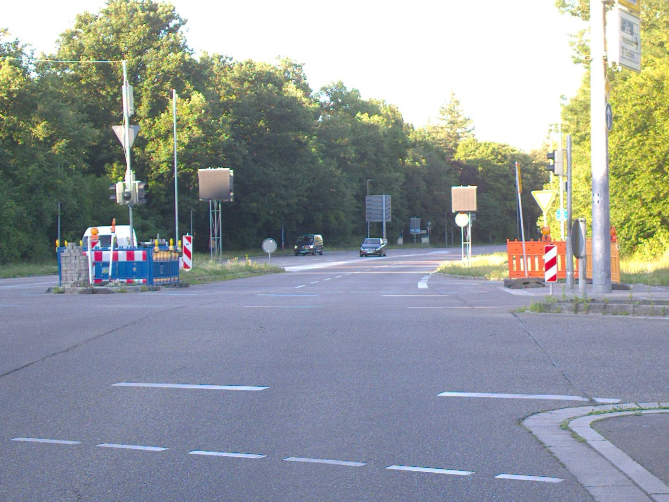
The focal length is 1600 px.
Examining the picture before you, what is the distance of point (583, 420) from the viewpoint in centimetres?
1190

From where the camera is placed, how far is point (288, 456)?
10.1 metres

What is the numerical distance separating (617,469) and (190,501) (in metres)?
2.70

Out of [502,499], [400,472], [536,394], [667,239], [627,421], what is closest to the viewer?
[502,499]

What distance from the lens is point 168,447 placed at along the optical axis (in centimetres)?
1054

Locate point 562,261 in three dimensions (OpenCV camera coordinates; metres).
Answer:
(4.77, 0.22, 33.29)

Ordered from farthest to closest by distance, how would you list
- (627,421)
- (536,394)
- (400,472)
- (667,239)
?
(667,239)
(536,394)
(627,421)
(400,472)

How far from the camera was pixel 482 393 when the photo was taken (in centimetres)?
1342

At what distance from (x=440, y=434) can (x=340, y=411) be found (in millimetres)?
1505

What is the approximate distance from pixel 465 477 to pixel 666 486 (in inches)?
44.8

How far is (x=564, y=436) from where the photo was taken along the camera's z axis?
11120mm

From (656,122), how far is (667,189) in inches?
128

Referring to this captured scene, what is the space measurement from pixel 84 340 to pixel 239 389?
6395 millimetres

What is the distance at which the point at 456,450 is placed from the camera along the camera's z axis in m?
10.3

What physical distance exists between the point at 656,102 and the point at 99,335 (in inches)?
1756

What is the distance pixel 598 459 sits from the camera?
997cm

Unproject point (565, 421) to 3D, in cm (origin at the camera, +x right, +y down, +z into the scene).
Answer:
(172, 126, 1188)

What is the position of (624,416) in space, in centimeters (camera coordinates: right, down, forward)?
(222, 125, 1217)

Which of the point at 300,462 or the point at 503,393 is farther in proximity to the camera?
the point at 503,393

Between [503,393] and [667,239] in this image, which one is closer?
[503,393]

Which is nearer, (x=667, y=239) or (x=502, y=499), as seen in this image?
(x=502, y=499)

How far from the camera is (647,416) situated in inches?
475

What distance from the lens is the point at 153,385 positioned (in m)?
14.4
